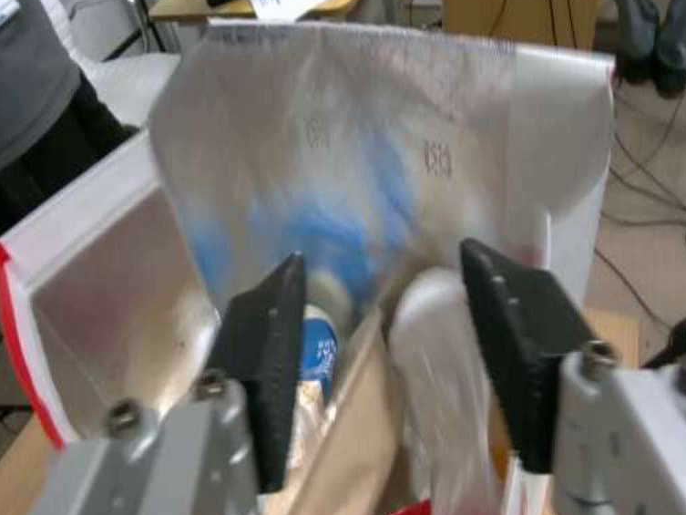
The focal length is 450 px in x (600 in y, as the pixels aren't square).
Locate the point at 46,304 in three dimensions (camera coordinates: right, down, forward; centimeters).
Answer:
(-15.1, 1.8, 22.6)

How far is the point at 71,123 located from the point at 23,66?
0.378 ft

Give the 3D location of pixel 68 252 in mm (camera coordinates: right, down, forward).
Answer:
(-139, -2, 225)

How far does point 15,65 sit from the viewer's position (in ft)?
2.650

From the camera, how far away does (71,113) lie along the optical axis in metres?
0.912

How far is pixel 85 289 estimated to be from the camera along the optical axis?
23.9cm

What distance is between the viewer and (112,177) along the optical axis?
23.6 centimetres

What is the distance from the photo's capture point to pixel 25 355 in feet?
0.637

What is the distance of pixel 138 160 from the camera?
9.51 inches

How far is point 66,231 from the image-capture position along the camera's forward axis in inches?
8.83

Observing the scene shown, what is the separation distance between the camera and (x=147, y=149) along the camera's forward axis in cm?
24.1

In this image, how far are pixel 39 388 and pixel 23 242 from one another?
62mm
